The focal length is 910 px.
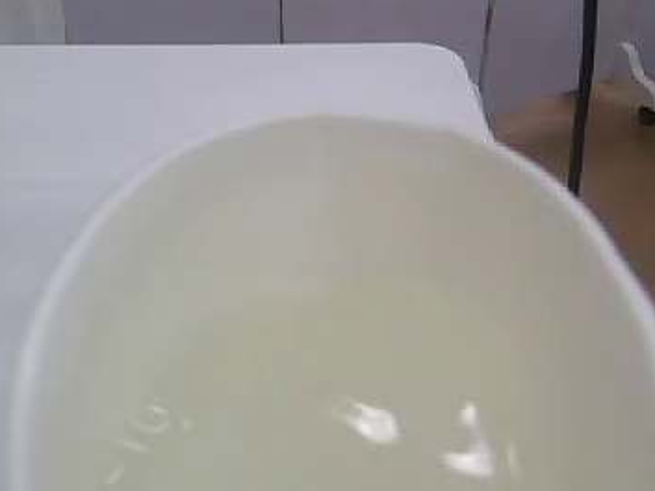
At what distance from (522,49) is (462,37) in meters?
0.13

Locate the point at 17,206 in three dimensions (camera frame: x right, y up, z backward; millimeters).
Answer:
(-135, 17, -395)

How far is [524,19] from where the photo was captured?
5.740 ft

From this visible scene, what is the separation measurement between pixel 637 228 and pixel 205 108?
129.2 centimetres

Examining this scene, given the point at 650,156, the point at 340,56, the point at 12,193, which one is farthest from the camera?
the point at 650,156

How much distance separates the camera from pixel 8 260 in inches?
14.30

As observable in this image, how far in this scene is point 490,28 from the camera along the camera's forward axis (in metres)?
1.74

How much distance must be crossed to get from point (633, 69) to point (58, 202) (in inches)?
70.19

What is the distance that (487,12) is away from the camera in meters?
1.72

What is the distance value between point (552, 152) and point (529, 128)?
106 mm

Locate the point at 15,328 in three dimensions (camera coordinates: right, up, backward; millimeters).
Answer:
(-113, -30, -328)

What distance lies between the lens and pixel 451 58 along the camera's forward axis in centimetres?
53.1

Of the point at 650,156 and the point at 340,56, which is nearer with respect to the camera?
the point at 340,56

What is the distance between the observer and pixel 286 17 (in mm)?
1639

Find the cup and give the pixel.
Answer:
(359,434)

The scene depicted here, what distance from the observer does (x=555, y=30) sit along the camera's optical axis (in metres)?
1.77

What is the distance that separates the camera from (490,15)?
1.73 m
